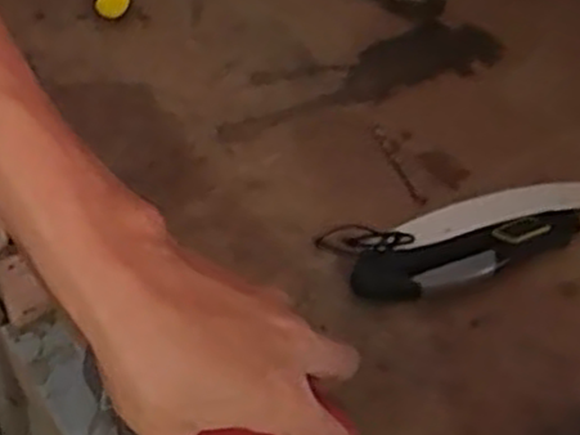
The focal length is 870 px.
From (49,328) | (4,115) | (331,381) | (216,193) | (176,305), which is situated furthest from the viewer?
(49,328)

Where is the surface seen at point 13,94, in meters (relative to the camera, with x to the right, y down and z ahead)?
(-0.100, -0.045, 0.306)

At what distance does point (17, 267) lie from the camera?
1087mm

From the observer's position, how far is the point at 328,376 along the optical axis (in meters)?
0.412

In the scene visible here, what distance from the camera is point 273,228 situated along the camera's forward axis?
0.553 meters

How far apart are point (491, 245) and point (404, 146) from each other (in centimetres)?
10.6

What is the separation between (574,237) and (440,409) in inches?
5.99

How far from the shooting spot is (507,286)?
53.5 centimetres

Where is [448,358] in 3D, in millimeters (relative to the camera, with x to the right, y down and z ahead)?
(87, 79, 499)

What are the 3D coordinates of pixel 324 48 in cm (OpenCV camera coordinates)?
(2.5, -12.9, 67.9)

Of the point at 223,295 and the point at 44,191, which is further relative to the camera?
the point at 223,295

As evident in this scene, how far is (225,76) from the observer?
2.132ft

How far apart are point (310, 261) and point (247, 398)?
0.183 m

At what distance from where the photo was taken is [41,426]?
1.345m

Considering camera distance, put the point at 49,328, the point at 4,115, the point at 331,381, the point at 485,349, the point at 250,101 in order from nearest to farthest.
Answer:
the point at 4,115
the point at 331,381
the point at 485,349
the point at 250,101
the point at 49,328

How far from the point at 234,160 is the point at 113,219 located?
265 millimetres

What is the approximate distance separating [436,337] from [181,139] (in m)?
0.220

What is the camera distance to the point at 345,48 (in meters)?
0.679

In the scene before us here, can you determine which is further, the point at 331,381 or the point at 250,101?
the point at 250,101

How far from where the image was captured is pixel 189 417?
14.08 inches

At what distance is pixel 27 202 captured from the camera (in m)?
0.309

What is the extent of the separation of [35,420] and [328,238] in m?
0.966

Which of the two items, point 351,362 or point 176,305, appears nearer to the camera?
point 176,305
